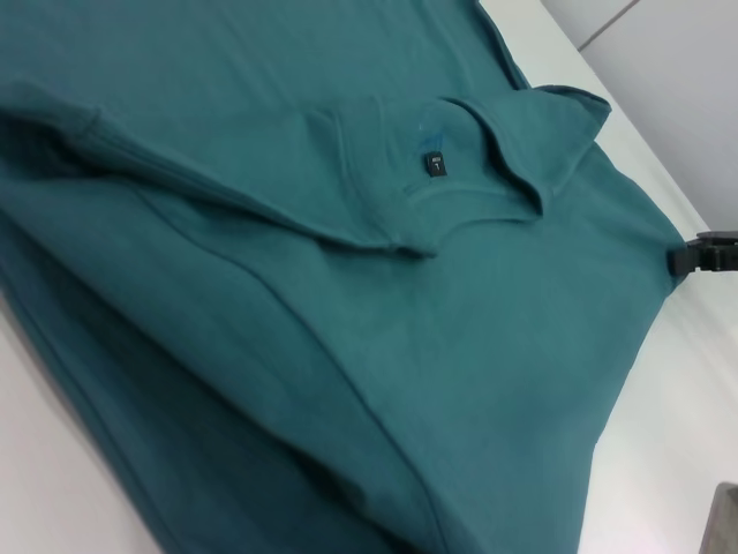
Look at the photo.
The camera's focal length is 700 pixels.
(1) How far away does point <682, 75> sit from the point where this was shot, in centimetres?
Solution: Approximately 83.4 cm
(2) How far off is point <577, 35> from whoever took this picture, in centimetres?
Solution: Approximately 88.2 cm
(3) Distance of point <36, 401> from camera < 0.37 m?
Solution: Yes
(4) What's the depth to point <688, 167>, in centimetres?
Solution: Approximately 85.7 cm
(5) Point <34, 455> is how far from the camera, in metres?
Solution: Approximately 0.180 m
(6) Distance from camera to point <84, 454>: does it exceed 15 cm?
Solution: Yes
